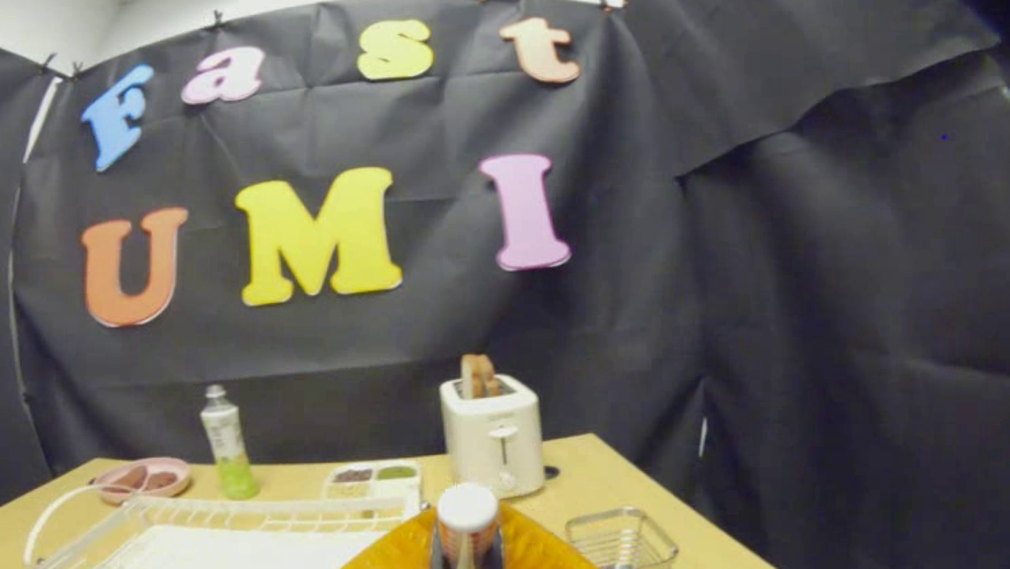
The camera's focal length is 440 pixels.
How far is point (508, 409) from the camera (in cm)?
57.5
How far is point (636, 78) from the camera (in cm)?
96.2
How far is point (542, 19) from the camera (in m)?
0.94
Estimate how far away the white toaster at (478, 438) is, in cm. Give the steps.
Real size ≈ 13.1 cm
Opposite edges: (445, 441), (540, 433)
Size in the image = √((540 − 445)² + (441 − 433)²) = 95 px
Depth = focal length × real size / size in the image = 440 × 13.1 / 95 = 60.7 cm
